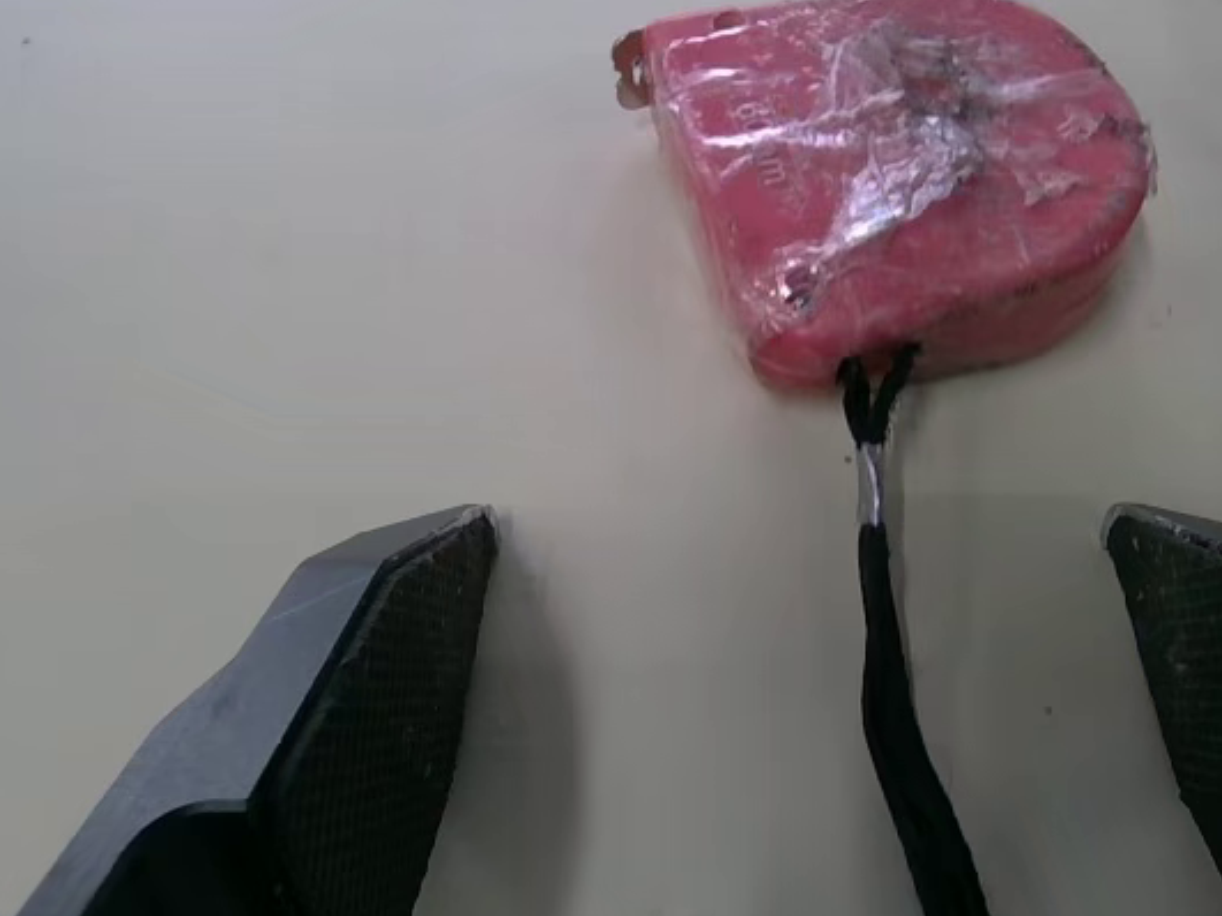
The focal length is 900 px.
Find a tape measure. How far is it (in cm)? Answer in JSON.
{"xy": [905, 143], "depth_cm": 10.6}
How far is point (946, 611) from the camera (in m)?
0.095
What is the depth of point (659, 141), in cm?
12.7
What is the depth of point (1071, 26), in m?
0.141
